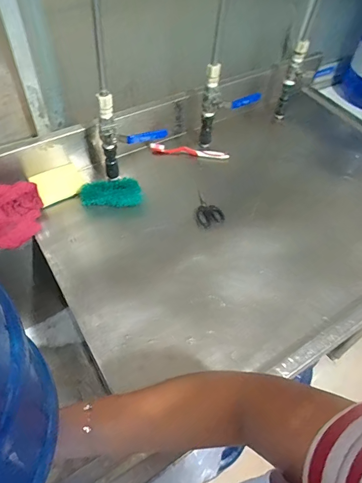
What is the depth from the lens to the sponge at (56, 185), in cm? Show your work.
Opposite edges: (37, 191), (81, 174)
Physical size parallel to the image plane ≈ 9.9 cm
Size in pixels = √((81 − 37)² + (191 − 174)²) = 47 px
Focal length ≈ 360 px
Distance from the camera = focal length × physical size / size in pixels = 360 × 9.9 / 47 = 75.8 cm
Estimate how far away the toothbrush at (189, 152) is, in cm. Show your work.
Opposite edges: (149, 148), (229, 156)
Physical size parallel to the image plane ≈ 19.1 cm
Size in pixels = √((229 − 149)² + (156 − 148)²) = 80 px
Distance from the camera = focal length × physical size / size in pixels = 360 × 19.1 / 80 = 86.0 cm
